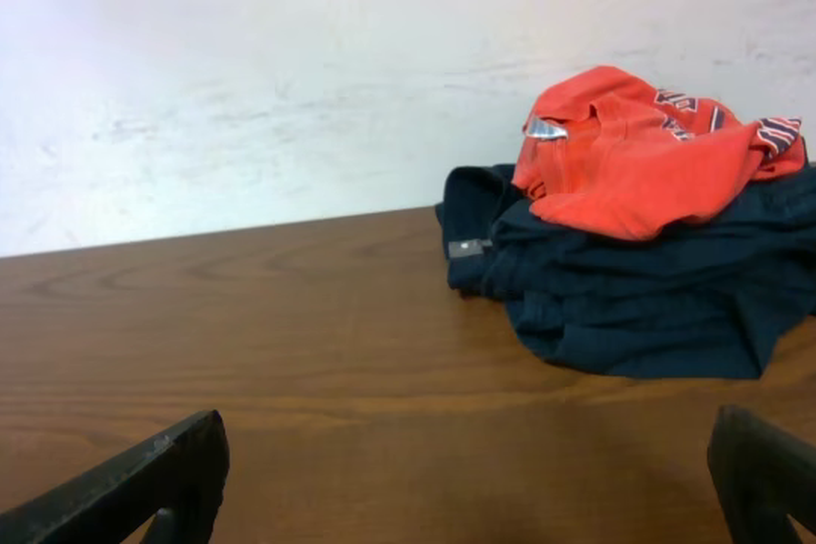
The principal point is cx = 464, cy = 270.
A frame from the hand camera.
Question: Please determine the vector pointing from the gripper's fingertips to the small grey tag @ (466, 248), with components in centimetres along the camera axes (x right, y down, z forward).
Answer: (0.2, -5.3, 33.6)

